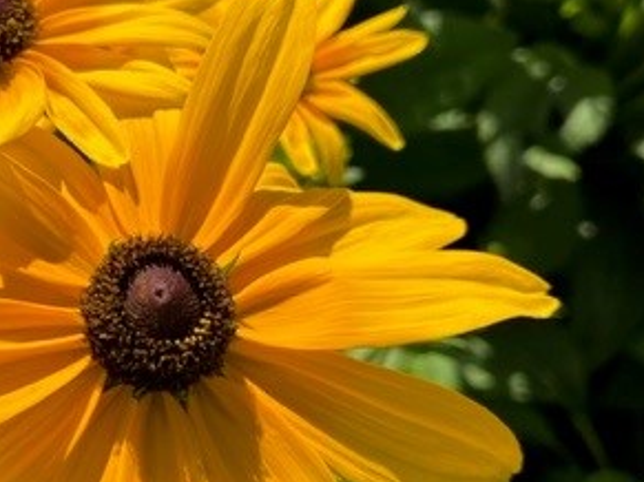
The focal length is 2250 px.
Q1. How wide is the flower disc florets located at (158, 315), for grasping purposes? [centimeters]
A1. 1.9cm

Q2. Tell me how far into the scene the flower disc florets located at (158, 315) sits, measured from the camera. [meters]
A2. 0.266m

